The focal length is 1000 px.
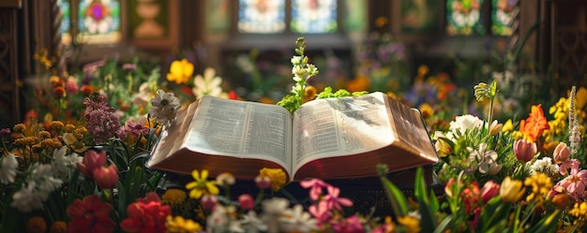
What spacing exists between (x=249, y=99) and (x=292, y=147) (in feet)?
9.35

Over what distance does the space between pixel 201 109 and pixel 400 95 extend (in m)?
3.08

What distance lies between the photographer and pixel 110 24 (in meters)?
6.68

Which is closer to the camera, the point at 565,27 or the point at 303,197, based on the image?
the point at 303,197

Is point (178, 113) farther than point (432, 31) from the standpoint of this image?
No

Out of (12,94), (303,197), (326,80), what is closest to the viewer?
(303,197)

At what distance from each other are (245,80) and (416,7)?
1757 millimetres

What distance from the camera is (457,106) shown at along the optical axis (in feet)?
14.4

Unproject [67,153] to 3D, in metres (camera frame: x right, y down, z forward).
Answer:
(-0.42, 0.07, 1.87)

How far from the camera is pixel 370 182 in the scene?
1659 mm

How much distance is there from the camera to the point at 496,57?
4043 millimetres

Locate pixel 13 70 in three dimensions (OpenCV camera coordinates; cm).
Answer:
(-81, -13, 288)

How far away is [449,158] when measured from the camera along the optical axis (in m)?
1.77

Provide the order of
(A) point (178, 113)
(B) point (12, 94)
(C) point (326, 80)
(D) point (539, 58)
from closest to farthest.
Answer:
1. (A) point (178, 113)
2. (B) point (12, 94)
3. (D) point (539, 58)
4. (C) point (326, 80)

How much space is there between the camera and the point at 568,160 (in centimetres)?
188

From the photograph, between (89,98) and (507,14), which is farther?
(507,14)

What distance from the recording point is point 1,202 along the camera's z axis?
5.41ft

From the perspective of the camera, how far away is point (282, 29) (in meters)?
8.05

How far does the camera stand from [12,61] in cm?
287

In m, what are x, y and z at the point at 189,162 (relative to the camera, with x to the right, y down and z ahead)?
(-0.17, 0.08, 1.64)

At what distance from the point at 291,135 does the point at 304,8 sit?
623 cm

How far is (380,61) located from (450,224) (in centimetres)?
481

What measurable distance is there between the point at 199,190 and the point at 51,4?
2.04m
